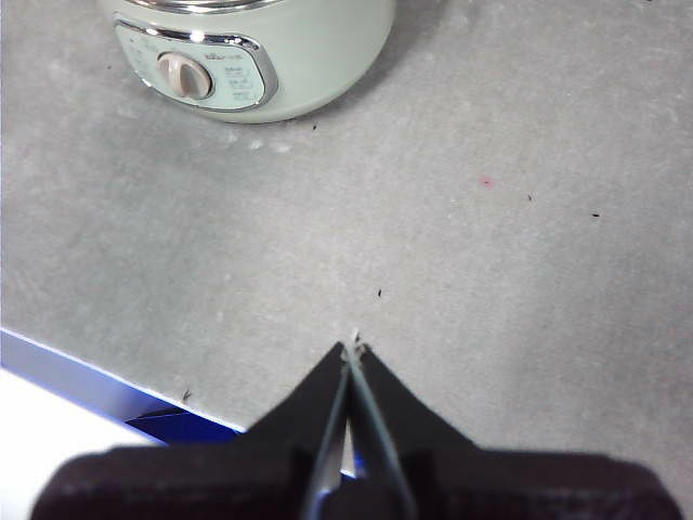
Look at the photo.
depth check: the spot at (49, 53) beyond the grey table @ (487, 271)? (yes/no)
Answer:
Yes.
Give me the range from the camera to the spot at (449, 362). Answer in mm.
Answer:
361
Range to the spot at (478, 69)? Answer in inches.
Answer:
17.8
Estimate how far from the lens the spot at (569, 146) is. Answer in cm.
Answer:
41.9
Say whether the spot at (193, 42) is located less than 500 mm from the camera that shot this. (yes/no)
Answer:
Yes.
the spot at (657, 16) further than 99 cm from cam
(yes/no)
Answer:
No.
